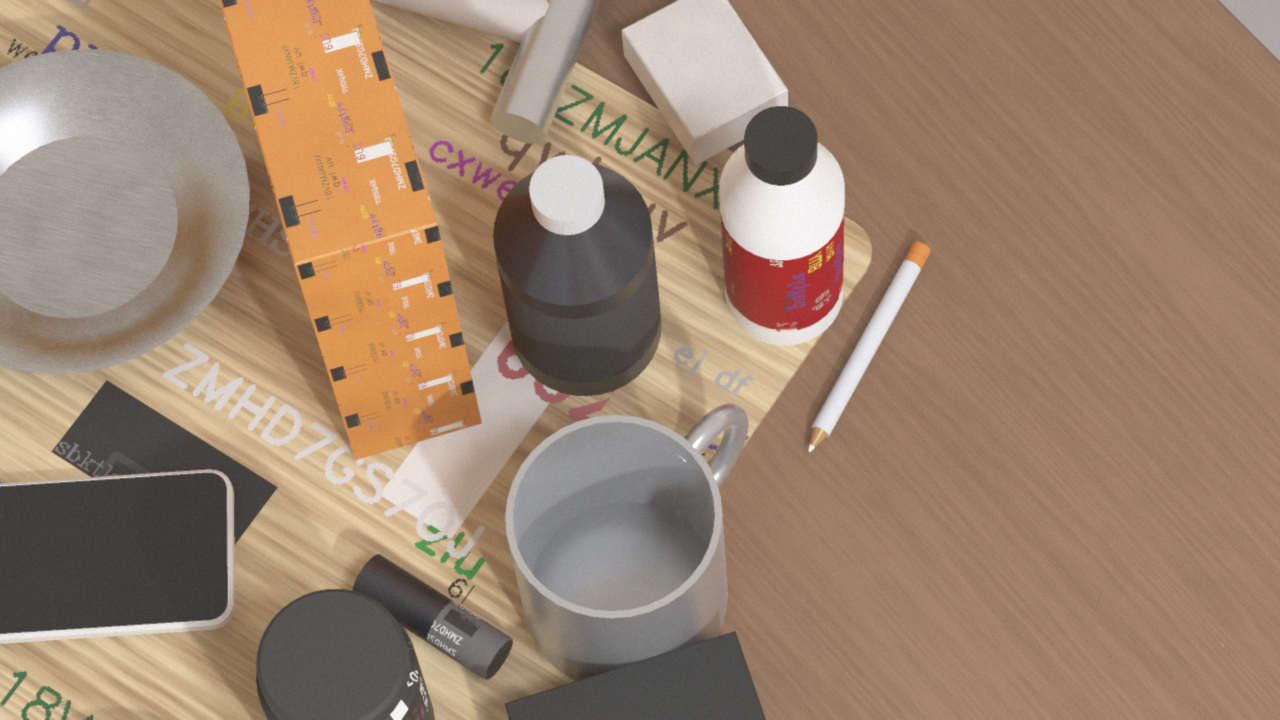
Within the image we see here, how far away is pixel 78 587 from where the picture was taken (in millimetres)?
1570

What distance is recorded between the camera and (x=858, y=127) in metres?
1.653

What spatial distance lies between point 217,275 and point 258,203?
52 mm

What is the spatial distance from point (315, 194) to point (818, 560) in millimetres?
294

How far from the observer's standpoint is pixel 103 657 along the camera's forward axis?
1566 millimetres

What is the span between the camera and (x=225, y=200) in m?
1.631

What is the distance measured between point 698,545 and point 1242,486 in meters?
0.236

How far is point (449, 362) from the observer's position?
153.2 centimetres

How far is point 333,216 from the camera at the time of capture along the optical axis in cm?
141.7

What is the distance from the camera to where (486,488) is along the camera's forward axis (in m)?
1.589

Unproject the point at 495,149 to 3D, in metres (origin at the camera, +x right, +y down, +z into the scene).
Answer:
(-0.065, -0.095, 1.654)

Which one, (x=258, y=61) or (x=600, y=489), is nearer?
(x=258, y=61)

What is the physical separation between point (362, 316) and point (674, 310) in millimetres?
197

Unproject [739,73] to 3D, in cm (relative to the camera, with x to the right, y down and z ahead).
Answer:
(4.5, -12.8, 163.4)

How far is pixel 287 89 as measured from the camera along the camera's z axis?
1440 mm

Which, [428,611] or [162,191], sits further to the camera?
[162,191]
